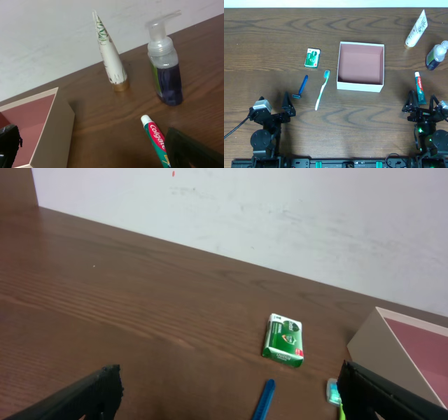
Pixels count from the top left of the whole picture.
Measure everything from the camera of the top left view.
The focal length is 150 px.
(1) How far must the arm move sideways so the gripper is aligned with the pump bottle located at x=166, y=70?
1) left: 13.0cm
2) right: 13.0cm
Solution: 2
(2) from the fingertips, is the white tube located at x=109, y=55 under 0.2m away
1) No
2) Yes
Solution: 1
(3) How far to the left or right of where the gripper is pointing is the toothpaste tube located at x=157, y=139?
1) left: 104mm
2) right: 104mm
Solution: 2
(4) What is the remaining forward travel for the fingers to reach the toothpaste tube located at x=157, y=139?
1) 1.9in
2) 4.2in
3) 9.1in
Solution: 2
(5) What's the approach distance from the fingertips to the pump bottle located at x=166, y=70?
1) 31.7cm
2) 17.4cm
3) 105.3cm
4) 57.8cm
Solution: 2
